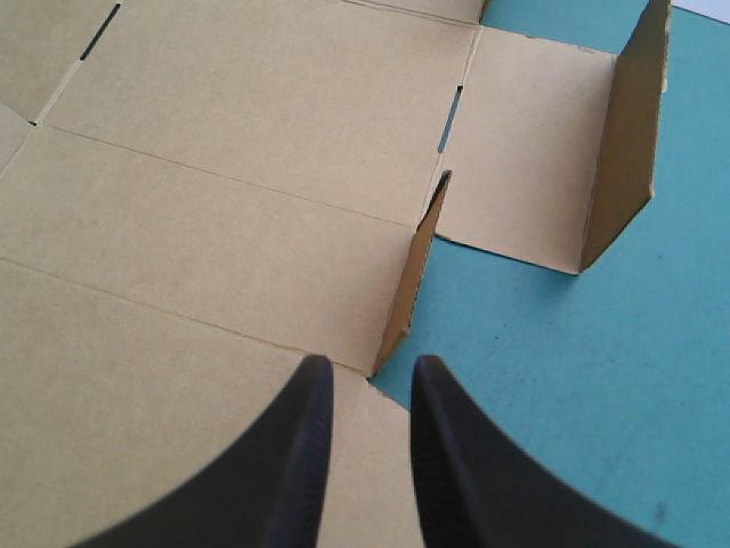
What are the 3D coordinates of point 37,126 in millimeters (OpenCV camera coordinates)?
(-232, -86, 403)

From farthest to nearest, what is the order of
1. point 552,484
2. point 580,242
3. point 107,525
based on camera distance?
point 580,242 → point 107,525 → point 552,484

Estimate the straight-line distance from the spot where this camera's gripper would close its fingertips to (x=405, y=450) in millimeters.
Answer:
207

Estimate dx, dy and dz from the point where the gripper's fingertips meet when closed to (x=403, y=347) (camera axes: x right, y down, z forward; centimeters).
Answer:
(2.2, 2.8, 21.4)

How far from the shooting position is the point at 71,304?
0.35 meters

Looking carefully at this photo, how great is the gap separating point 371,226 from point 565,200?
0.13 metres

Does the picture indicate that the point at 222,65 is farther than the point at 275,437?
Yes

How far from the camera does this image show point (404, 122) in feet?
1.32

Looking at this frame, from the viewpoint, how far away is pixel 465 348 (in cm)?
33.5

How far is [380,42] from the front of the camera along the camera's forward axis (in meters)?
0.43

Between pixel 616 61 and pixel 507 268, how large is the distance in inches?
7.62

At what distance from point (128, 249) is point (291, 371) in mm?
134

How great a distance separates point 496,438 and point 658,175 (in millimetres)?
356

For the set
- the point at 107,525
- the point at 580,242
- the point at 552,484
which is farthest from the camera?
the point at 580,242

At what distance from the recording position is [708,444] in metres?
0.31

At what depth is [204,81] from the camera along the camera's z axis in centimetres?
41.9

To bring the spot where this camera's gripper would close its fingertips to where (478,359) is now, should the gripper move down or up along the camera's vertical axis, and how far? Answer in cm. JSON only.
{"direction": "down", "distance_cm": 3.4}

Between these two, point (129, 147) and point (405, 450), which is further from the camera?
point (129, 147)

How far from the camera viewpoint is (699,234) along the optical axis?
365mm

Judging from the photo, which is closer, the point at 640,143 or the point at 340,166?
the point at 640,143

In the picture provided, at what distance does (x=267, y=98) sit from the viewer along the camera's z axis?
0.41 meters

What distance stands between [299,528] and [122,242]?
0.33m

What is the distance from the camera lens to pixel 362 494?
0.994ft

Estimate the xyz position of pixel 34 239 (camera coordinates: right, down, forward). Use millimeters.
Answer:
(-211, -5, 365)

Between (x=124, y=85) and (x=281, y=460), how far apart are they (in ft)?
1.33

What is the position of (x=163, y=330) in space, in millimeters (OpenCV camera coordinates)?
(-120, 50, 340)

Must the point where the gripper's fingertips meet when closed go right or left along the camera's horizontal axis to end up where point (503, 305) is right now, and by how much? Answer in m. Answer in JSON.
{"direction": "right", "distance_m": 0.084}
